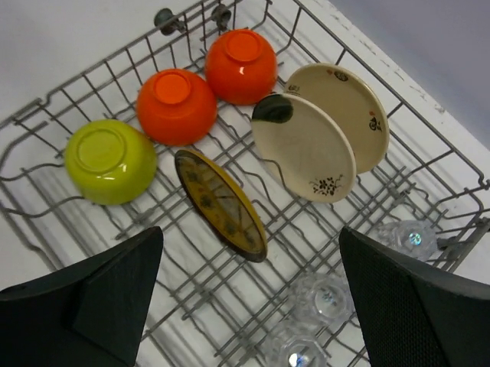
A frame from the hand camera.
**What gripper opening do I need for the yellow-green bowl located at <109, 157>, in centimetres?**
10 cm.

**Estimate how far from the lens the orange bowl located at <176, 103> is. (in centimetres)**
37 cm.

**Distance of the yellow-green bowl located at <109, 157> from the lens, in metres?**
0.35 m.

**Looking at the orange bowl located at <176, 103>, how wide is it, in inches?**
4 in.

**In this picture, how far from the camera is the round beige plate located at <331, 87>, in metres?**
0.35 m.

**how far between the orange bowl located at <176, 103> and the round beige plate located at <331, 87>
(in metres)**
0.19 m.

